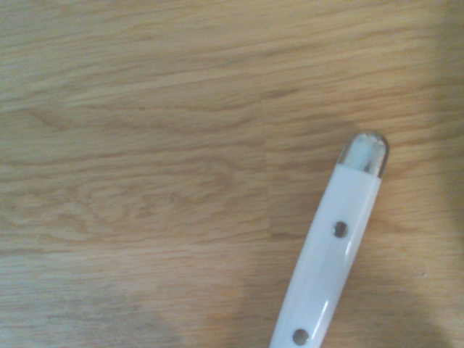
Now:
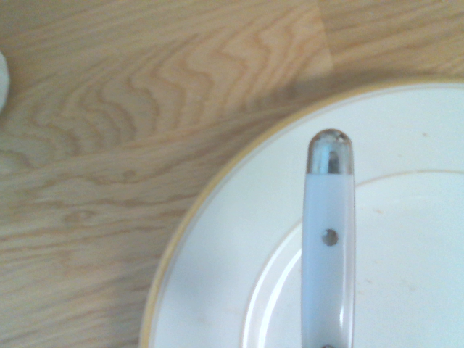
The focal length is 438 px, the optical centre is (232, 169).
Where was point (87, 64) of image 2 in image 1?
out of view
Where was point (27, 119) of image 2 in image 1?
out of view
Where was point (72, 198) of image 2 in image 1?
out of view
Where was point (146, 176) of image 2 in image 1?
out of view
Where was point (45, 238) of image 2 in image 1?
out of view
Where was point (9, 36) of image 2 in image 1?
out of view
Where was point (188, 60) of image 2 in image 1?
out of view
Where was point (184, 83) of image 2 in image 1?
out of view
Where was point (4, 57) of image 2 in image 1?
out of view
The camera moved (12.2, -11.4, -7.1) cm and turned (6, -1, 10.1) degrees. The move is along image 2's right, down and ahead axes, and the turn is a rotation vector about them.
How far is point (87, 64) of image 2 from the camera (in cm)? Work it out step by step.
Same point in image 1: out of view, so can't triangulate
Depth by eye ≈ 23.3 cm
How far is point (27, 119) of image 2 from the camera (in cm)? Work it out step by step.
Same point in image 1: out of view, so can't triangulate
Depth by eye ≈ 23.4 cm
